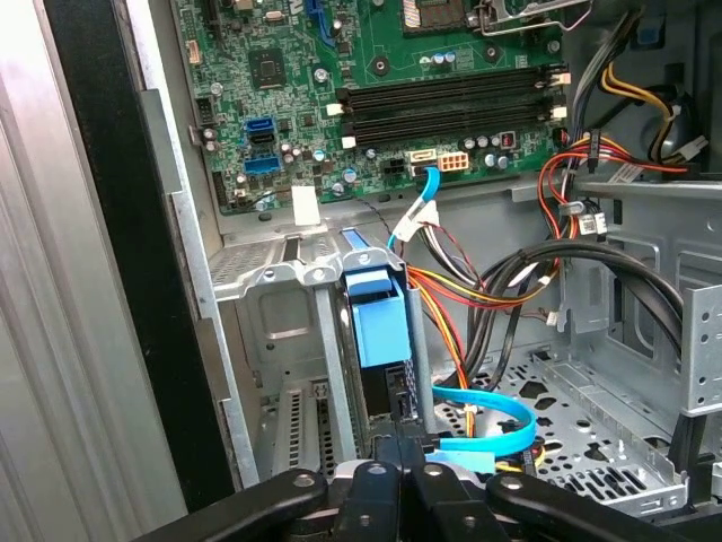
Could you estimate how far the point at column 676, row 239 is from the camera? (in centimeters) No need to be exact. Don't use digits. twenty-four centimetres
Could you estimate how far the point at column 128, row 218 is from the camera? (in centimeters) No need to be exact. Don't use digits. fourteen centimetres
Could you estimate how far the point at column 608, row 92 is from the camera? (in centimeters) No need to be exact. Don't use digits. twenty-eight centimetres
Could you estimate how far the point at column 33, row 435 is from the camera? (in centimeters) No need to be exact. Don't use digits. thirty-three centimetres
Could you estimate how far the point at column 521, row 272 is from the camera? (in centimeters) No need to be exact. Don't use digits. thirty centimetres
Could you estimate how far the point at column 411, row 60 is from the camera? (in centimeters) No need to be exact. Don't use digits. twenty-nine centimetres
